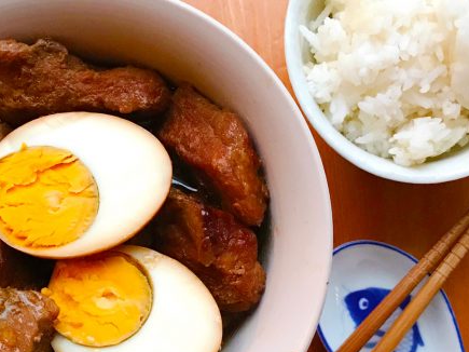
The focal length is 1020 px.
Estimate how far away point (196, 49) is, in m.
0.286
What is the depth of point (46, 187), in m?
0.283
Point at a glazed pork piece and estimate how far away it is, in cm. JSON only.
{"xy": [66, 84], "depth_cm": 29.6}
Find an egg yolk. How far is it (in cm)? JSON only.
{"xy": [39, 197], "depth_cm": 28.3}
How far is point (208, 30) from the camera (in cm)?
27.8
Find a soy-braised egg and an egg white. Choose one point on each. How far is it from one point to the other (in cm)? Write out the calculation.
Soy-braised egg: pixel (73, 184), depth: about 28.3 cm
Egg white: pixel (109, 166), depth: about 28.5 cm
Difference across the image: about 1.1 cm
Depth difference = 28.5 - 28.3 = 0.2 cm
Distance = sqrt(difference across the image^2 + depth difference^2) = sqrt(1.1^2 + 0.2^2) = 1.1 cm
